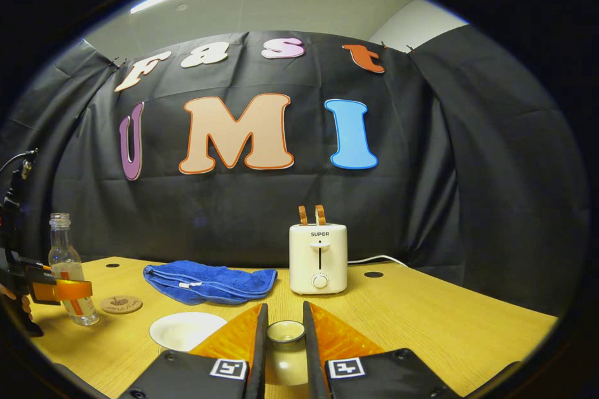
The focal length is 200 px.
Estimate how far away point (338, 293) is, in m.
0.454
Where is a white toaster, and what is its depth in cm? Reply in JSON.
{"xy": [316, 239], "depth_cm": 44.3}
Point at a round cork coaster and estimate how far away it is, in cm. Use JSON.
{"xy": [124, 304], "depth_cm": 27.6}
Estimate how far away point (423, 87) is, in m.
0.641
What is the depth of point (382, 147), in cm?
67.9
